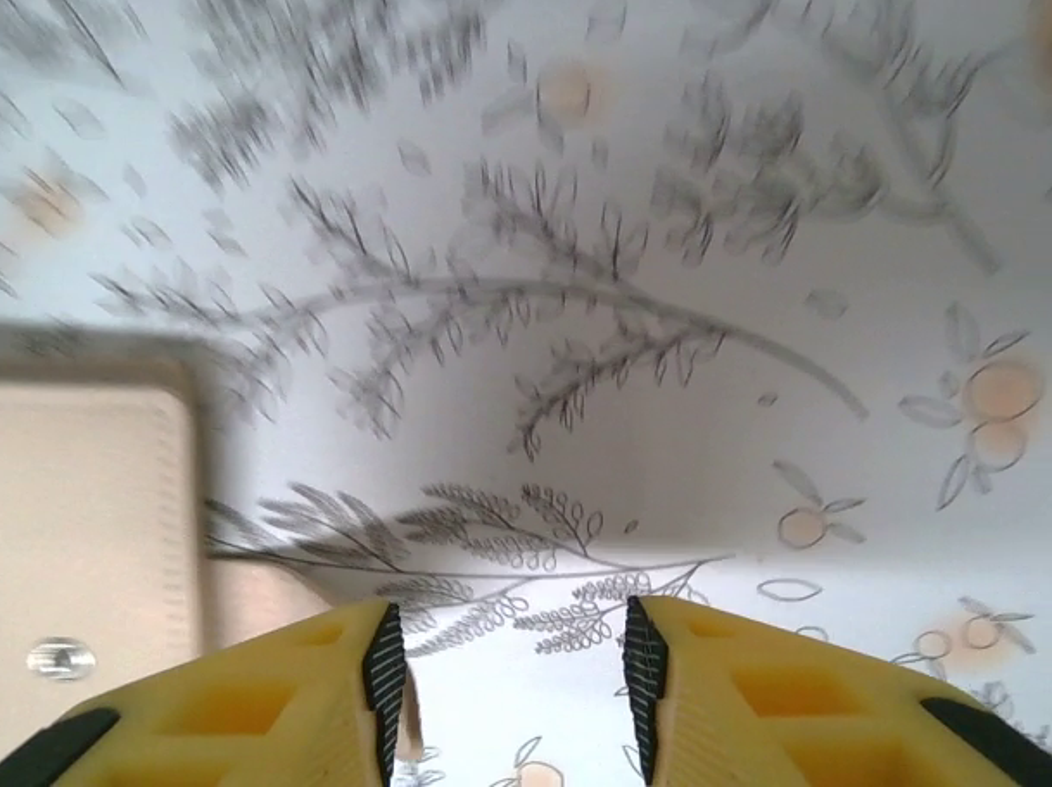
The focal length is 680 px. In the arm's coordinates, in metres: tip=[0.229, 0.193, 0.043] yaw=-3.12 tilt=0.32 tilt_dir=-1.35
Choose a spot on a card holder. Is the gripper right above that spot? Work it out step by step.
Card holder: at (61, 530)
Going straight down, the gripper lands at: (523, 535)
Offset right in the picture: about -0.081 m
Offset up in the picture: about 0.006 m
Picture right, in the arm's axes = (cos(yaw), sin(yaw)) = (cos(-3.12), sin(-3.12)) = (-1.000, -0.022)
Picture up, in the arm's axes = (-sin(yaw), cos(yaw)) = (0.022, -1.000)
Move = offset right * picture right + offset up * picture up = -0.081 * (-1.000, -0.022) + 0.006 * (0.022, -1.000) = (0.081, -0.004) m
Goal = tip + move = (0.229, 0.193) + (0.081, -0.004) = (0.310, 0.189) m
Length of the move = sqrt(0.081^2 + (-0.004)^2) = 0.081 m
Lined up (within 0.02 m)? 0.081 >= 0.02, so no
